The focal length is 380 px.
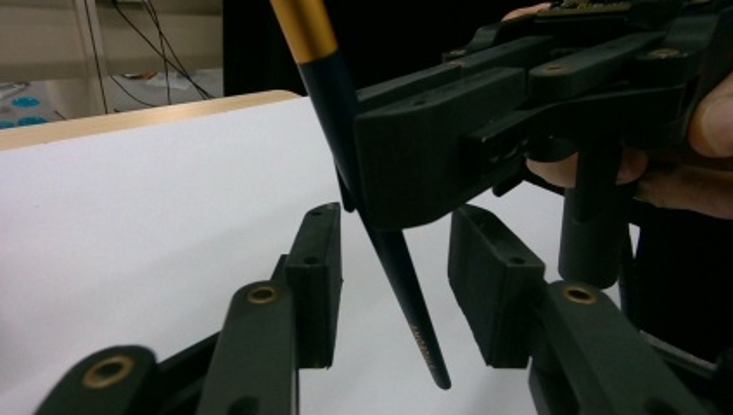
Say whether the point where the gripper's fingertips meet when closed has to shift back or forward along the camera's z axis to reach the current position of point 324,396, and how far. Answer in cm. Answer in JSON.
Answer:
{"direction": "forward", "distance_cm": 9.1}

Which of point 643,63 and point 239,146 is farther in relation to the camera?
point 239,146

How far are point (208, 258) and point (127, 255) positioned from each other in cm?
5.4

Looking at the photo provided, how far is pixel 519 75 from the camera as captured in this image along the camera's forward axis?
0.065m

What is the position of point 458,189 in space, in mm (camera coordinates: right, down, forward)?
(15, -3, 63)

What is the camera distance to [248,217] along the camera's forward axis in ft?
1.066

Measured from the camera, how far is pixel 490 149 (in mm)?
61

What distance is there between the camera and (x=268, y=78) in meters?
1.385

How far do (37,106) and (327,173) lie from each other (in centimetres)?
204.4

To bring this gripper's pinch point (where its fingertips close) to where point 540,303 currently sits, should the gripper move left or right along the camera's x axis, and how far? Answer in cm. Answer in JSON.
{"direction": "right", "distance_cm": 2.8}

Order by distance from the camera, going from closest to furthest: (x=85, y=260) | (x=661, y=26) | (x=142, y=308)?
(x=661, y=26)
(x=142, y=308)
(x=85, y=260)

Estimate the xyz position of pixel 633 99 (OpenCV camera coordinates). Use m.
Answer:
(0.047, -0.019, 0.065)

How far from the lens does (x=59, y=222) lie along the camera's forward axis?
0.275m

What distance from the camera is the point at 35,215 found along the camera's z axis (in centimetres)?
27.6

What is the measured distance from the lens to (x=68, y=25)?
1.236m

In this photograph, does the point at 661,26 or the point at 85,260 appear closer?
the point at 661,26

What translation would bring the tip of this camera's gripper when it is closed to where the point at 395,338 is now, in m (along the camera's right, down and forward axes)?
(0.009, 0.078, 0.134)

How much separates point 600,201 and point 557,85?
0.041 m

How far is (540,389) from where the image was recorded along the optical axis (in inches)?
3.14

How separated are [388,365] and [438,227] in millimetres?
170

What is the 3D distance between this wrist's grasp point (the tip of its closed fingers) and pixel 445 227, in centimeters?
26.8

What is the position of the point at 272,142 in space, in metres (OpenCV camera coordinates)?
(-0.114, -0.079, 0.453)

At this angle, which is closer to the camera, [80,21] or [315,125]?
[315,125]

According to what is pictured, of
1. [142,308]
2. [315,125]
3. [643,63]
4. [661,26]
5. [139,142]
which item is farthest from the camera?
[315,125]

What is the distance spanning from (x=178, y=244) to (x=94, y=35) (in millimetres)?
1431

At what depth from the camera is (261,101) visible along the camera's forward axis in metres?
0.620

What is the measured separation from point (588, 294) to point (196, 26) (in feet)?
5.834
